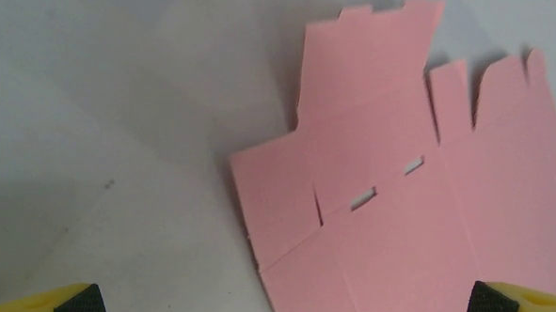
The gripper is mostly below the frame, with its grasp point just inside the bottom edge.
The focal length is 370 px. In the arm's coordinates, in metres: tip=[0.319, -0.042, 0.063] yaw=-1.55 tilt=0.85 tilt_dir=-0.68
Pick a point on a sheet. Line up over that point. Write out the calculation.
Sheet: pixel (402, 221)
Going straight down, the gripper lands at: (209, 280)
Offset right in the image ≈ 0.105 m
Offset up in the image ≈ 0.020 m
Image right, in the arm's axes = (cos(yaw), sin(yaw)) = (cos(-1.55), sin(-1.55)) = (0.021, -1.000)
Image up, in the arm's axes = (-sin(yaw), cos(yaw)) = (1.000, 0.021)
Move = offset right × image right + offset up × image up = 0.105 × (0.021, -1.000) + 0.020 × (1.000, 0.021) = (0.022, -0.105) m
Target = tip + move = (0.319, -0.042) + (0.022, -0.105) = (0.341, -0.147) m
Distance to move = √(0.022² + (-0.105)²) = 0.107 m
Lined up to begin with (within 0.02 m)? 0.107 ≥ 0.02, so no
